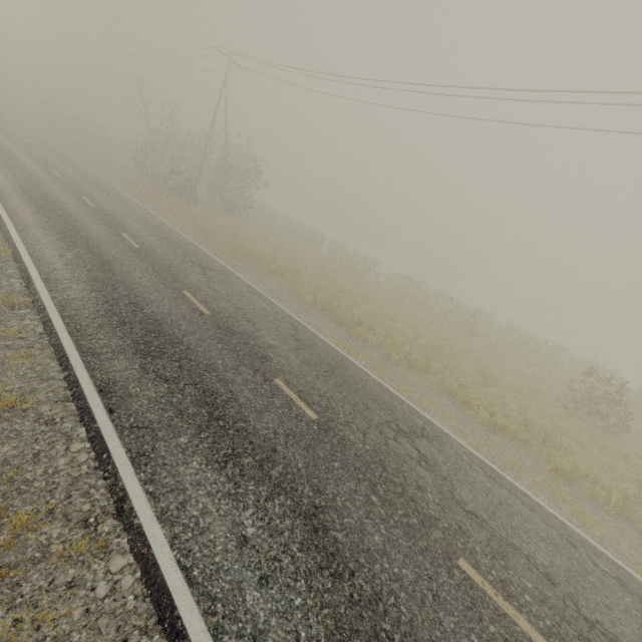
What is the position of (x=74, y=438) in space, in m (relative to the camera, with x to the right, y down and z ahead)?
(-3.84, 1.84, 5.01)

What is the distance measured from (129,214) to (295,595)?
62.4 feet

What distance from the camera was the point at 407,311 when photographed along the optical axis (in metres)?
19.8

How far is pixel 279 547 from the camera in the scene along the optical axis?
443 centimetres

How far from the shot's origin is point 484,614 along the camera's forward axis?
14.9 feet

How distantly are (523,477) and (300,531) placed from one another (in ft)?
22.2

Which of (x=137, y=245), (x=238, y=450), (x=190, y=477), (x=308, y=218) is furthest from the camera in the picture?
(x=308, y=218)

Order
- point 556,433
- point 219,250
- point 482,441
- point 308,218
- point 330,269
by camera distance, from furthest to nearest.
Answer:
1. point 308,218
2. point 330,269
3. point 219,250
4. point 556,433
5. point 482,441

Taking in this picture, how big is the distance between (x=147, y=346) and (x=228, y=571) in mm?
5146

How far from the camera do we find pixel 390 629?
13.1ft

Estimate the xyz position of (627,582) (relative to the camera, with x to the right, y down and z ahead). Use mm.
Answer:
(5866, 5002, 6145)

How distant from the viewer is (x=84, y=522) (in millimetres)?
4078

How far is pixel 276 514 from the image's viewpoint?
4840 millimetres

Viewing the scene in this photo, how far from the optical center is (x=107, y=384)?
239 inches

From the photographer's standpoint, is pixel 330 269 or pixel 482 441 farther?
pixel 330 269

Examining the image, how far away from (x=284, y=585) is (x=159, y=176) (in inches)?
1353

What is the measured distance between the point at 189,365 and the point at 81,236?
8.74 m

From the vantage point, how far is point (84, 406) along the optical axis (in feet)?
18.1

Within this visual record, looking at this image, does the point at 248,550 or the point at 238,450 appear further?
the point at 238,450

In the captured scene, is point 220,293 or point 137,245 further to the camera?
point 137,245

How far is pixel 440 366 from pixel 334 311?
5.21m

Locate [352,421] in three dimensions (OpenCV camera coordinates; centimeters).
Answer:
(74, 236, 753)

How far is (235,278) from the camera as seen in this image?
14.1m
